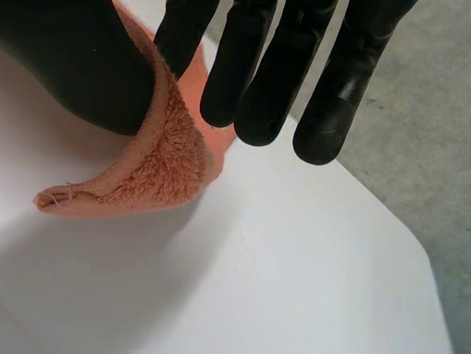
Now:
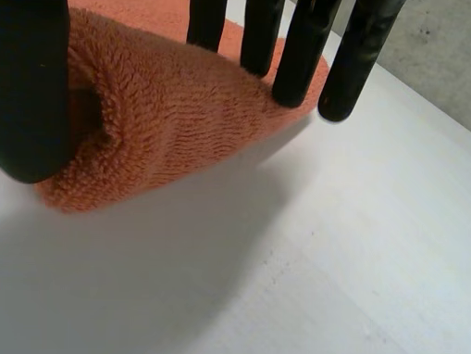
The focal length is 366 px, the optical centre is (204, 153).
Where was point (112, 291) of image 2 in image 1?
out of view
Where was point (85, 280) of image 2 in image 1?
out of view
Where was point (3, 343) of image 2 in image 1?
out of view
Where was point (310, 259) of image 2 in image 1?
out of view
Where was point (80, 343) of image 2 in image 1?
out of view
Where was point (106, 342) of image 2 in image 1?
out of view
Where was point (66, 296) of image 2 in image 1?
out of view
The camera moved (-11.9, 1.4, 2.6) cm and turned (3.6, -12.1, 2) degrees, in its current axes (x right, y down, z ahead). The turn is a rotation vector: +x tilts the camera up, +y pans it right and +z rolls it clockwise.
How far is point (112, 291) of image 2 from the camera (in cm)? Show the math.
Match in image 1: out of view, so can't triangulate
Estimated depth ≈ 10.8 cm
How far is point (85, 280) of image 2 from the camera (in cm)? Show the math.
Match in image 1: out of view, so can't triangulate
Estimated depth ≈ 10.7 cm
